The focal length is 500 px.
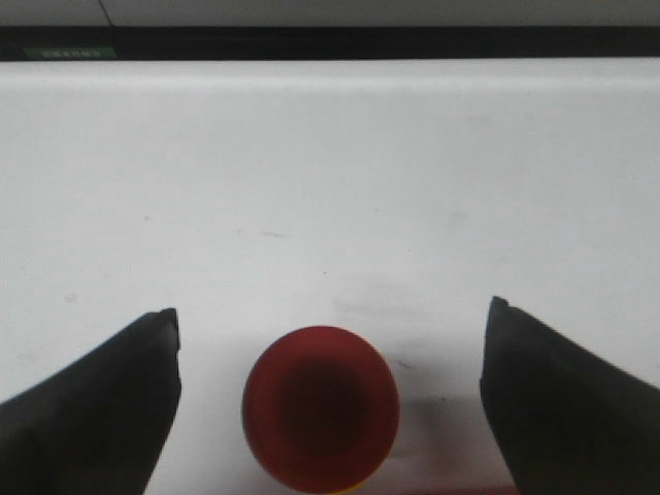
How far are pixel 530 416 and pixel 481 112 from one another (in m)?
0.185

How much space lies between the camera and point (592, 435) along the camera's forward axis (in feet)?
0.247

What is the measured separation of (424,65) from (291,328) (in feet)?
0.486

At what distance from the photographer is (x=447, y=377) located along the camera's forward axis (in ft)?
0.656

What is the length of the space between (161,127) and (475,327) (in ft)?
0.552

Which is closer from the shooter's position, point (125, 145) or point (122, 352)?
point (122, 352)

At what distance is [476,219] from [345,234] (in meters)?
0.060

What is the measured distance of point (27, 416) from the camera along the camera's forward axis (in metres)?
0.067

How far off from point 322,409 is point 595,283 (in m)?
0.151

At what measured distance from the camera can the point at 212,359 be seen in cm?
20.1

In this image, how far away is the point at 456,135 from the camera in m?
0.244

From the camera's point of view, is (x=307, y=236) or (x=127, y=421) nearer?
(x=127, y=421)

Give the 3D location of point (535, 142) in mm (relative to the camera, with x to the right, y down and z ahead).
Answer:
(98, -39, 244)

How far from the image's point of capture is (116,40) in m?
0.255

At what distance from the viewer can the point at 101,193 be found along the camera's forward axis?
22.6 centimetres

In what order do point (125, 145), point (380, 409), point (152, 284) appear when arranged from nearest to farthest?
point (380, 409) < point (152, 284) < point (125, 145)

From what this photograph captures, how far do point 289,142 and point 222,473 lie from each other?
142mm

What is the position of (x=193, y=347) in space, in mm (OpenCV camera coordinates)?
(-55, 49, 203)

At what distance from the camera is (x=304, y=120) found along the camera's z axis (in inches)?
9.61

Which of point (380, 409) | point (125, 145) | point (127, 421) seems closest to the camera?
point (127, 421)

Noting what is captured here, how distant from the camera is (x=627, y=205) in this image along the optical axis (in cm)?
23.4

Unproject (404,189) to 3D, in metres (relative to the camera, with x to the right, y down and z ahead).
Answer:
(0.034, -0.016, 0.232)
